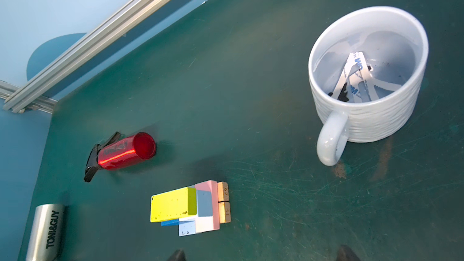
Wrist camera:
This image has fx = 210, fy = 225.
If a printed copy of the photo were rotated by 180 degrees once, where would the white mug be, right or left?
left
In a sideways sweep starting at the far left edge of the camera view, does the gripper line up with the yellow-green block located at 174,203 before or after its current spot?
before
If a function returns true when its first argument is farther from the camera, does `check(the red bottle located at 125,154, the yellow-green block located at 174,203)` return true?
yes
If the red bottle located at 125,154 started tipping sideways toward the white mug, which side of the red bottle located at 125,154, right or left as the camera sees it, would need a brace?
right
